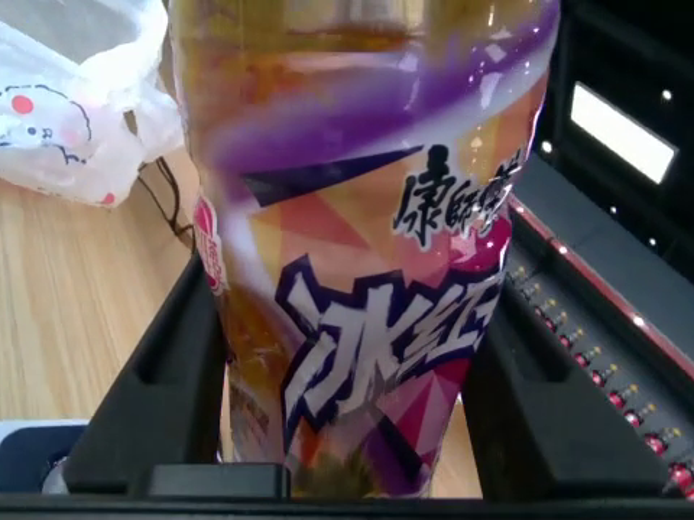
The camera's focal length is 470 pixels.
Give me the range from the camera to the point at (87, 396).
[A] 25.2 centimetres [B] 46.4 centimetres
[A] 25.2 centimetres
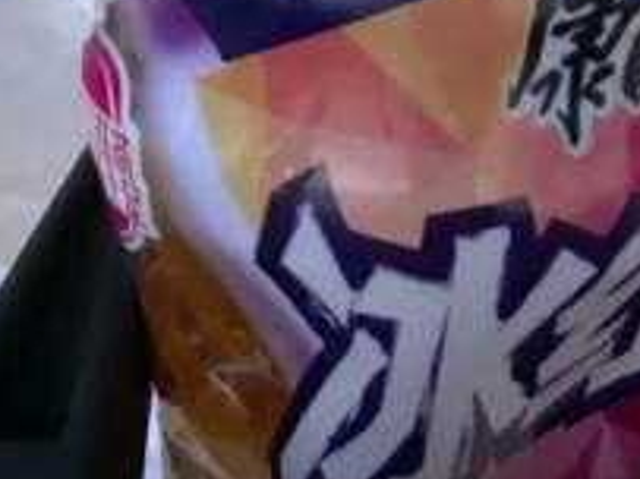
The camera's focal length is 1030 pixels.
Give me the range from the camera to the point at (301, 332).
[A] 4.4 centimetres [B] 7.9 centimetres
[B] 7.9 centimetres
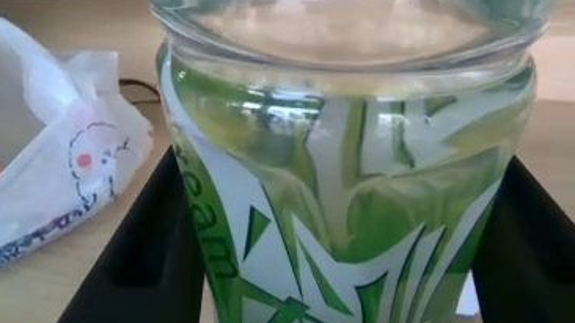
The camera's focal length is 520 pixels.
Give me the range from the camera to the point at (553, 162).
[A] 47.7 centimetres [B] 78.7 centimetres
[A] 47.7 centimetres
